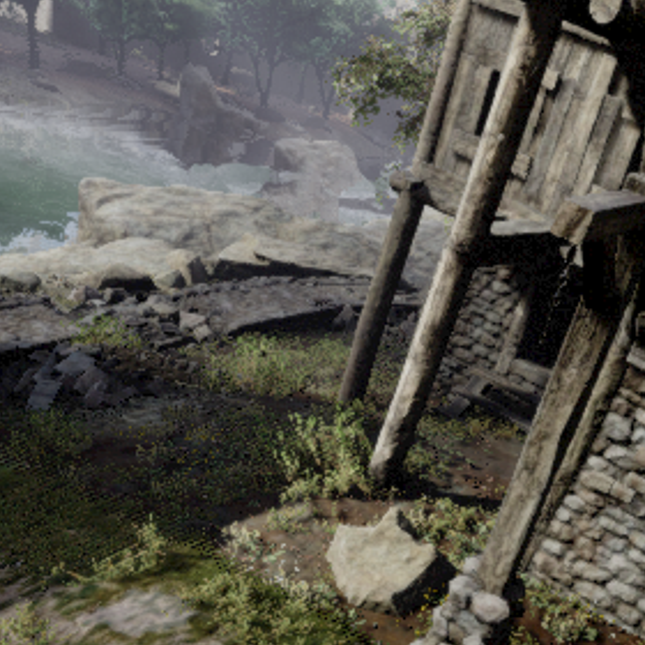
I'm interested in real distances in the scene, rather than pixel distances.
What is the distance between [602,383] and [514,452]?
4.96 m

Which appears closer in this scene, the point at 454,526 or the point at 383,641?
the point at 383,641

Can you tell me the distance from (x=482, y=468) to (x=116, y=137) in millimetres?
40374

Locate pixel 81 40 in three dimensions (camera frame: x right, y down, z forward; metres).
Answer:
(-18.86, -22.59, 70.86)

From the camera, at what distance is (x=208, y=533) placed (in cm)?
868

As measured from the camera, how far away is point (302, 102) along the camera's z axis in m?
81.4

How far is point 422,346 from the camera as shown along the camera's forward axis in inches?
358

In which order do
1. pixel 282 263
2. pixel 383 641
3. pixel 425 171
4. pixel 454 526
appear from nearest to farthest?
1. pixel 383 641
2. pixel 454 526
3. pixel 425 171
4. pixel 282 263

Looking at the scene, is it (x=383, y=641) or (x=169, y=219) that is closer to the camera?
(x=383, y=641)

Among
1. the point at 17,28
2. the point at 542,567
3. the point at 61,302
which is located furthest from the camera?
the point at 17,28

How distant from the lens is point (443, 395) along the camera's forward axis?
14685 millimetres

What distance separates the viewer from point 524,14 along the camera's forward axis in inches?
307

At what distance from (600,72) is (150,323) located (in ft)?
33.0

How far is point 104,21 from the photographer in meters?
54.9

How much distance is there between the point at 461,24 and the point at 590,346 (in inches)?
288

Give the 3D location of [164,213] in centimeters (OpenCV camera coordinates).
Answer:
(-479, -330, 2615)

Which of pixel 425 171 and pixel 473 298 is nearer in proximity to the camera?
pixel 425 171

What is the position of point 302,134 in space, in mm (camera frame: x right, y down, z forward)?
(-933, -15371, 67219)

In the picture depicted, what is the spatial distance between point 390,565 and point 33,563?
11.4ft

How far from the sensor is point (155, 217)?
25.5 meters

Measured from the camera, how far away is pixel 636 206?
442 centimetres

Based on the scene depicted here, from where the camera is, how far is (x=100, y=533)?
8.03 metres

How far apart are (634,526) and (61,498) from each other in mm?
6396
